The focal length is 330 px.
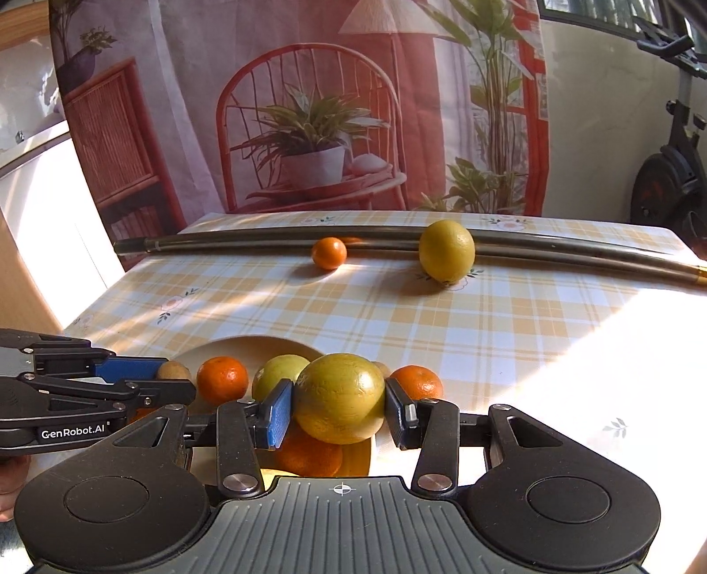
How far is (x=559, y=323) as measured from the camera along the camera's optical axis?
0.771 feet

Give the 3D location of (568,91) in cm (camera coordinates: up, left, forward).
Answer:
(83.2, -87.7, 81.6)

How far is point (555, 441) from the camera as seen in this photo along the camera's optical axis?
6.4 cm

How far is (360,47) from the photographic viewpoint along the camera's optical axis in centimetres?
53.9

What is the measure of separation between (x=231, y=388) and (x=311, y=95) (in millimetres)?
626

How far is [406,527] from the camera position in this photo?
4.4 cm

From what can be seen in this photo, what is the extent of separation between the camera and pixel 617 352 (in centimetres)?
19.5

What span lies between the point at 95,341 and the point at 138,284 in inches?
5.10

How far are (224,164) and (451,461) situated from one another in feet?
2.365

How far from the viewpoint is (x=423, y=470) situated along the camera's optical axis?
61 millimetres

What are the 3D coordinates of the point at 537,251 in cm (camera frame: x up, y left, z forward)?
(6.1, -20.8, 29.8)

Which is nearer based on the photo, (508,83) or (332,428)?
(332,428)

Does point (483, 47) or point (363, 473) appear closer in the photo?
point (363, 473)

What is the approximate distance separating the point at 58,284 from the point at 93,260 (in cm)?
18.2

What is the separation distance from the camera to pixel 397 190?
764 millimetres

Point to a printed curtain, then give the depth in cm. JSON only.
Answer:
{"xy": [309, 111], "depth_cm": 60.6}

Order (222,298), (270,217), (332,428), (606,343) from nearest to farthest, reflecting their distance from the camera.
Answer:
(332,428), (606,343), (222,298), (270,217)

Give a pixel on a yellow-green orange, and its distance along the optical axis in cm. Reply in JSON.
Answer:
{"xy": [339, 398], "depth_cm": 12.4}

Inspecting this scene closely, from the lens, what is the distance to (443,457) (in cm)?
6.6
